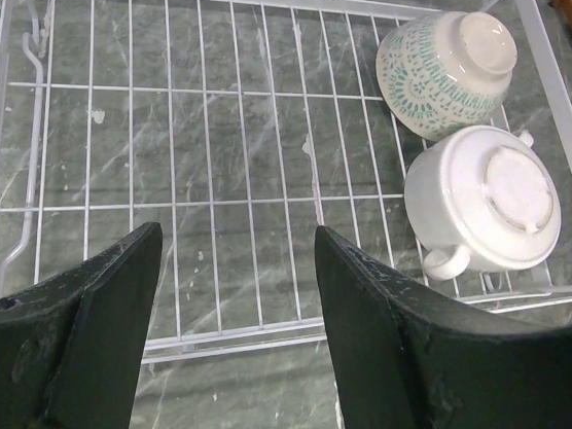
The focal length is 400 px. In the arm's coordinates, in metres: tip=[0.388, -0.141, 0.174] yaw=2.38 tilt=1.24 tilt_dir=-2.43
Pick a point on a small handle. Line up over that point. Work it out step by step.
Small handle: at (440, 266)
Going straight down, the gripper lands at: (188, 283)
Gap right in the image ≈ 0.161 m
Gap up in the image ≈ 0.007 m
Image right, in the arm's axes = (cos(yaw), sin(yaw)) = (cos(2.38), sin(2.38)) = (-0.724, 0.690)
Image up, in the arm's axes = (-sin(yaw), cos(yaw)) = (-0.690, -0.724)
Move = gap right × image right + gap up × image up = 0.161 × (-0.724, 0.690) + 0.007 × (-0.690, -0.724) = (-0.121, 0.106) m
Target = tip + move = (0.388, -0.141) + (-0.121, 0.106) = (0.267, -0.035) m
Distance to move = √((-0.121)² + 0.106²) = 0.161 m
Lined up before moving (within 0.02 m)? 0.161 ≥ 0.02, so no
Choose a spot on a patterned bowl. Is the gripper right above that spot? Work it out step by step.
Patterned bowl: at (444, 64)
Going straight down, the gripper lands at: (188, 283)
Gap right in the image ≈ 0.169 m
Gap up in the image ≈ 0.153 m
Image right, in the arm's axes = (cos(yaw), sin(yaw)) = (cos(2.38), sin(2.38)) = (-0.724, 0.690)
Image up, in the arm's axes = (-sin(yaw), cos(yaw)) = (-0.690, -0.724)
Move = gap right × image right + gap up × image up = 0.169 × (-0.724, 0.690) + 0.153 × (-0.690, -0.724) = (-0.228, 0.006) m
Target = tip + move = (0.388, -0.141) + (-0.228, 0.006) = (0.160, -0.135) m
Distance to move = √((-0.228)² + 0.006²) = 0.228 m
Lined up (within 0.02 m)? 0.228 ≥ 0.02, so no
